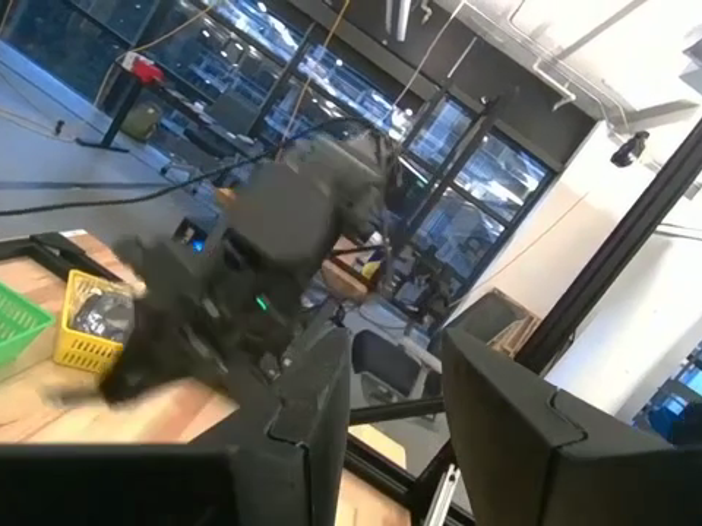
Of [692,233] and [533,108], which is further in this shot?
[533,108]

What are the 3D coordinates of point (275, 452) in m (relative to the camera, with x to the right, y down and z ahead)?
(-0.008, 0.021, 0.051)

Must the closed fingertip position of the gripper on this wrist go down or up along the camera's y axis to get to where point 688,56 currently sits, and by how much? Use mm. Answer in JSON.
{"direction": "up", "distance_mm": 1083}

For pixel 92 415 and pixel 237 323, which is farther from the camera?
pixel 92 415

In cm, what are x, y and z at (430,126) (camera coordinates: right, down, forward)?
(74.6, -127.6, 442.1)

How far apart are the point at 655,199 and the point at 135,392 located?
68.7cm

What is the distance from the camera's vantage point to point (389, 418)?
0.738 metres

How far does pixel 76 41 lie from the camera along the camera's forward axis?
4.343 meters

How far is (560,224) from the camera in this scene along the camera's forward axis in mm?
4239

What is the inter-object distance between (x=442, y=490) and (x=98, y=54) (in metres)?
4.916

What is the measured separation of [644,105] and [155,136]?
4229mm

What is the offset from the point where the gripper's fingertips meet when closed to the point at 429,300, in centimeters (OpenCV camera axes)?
(32.0, 13.8, 189.4)

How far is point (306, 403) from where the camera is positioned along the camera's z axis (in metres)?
0.067

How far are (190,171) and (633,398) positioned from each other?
14.004ft

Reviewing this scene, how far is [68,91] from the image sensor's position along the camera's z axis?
437.5 cm

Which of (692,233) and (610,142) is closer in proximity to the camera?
(692,233)

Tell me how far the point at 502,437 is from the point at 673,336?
449.8 centimetres

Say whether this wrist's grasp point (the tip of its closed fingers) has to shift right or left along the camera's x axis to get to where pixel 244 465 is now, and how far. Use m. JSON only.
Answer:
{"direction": "left", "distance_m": 0.020}

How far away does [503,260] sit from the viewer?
4.400m

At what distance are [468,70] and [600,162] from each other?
1.478 m

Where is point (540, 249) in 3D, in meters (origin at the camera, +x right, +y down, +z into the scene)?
(1.723, -0.126, 4.271)

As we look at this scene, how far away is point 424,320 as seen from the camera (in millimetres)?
1995

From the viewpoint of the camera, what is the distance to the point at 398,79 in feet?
14.207

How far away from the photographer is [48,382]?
1.794 ft

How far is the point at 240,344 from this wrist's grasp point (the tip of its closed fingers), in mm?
249

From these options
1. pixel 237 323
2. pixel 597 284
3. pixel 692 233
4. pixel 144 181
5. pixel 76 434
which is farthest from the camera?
pixel 144 181

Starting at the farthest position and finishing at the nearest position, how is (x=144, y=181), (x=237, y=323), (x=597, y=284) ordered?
(x=144, y=181) → (x=597, y=284) → (x=237, y=323)
